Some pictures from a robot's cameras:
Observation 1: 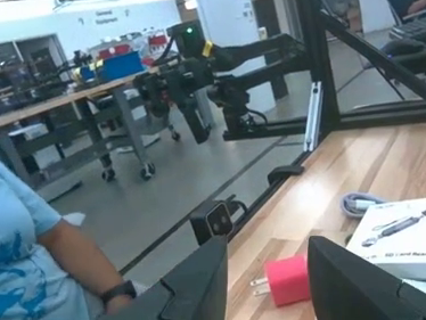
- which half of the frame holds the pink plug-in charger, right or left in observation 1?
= right
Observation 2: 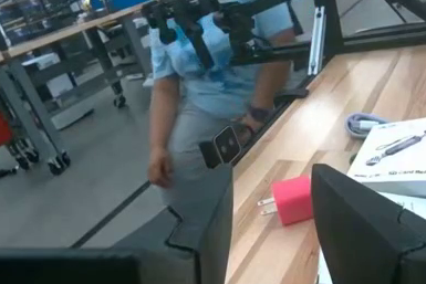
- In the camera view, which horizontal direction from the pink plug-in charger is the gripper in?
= left
